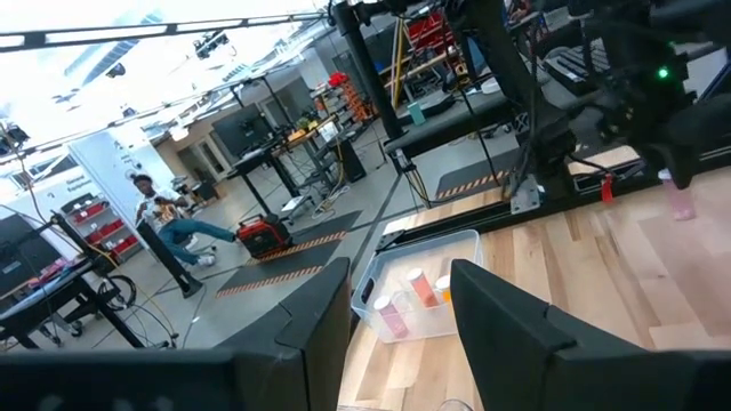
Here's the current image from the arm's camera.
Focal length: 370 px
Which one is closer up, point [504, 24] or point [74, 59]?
Point [504, 24].
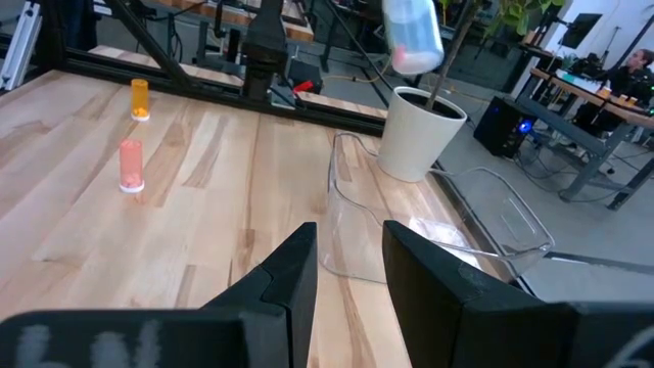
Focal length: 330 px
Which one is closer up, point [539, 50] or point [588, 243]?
Point [588, 243].
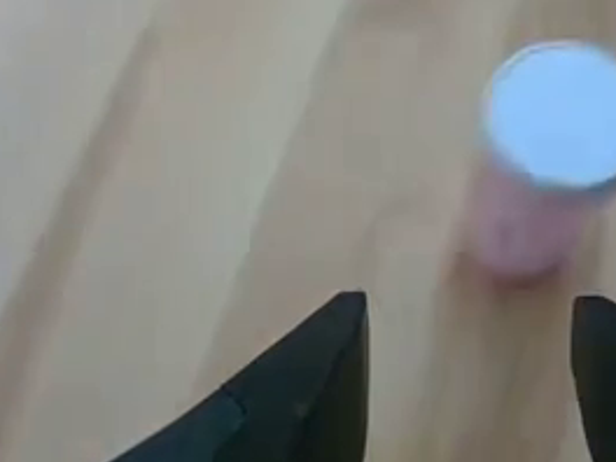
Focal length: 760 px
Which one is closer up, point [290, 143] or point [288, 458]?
Point [288, 458].
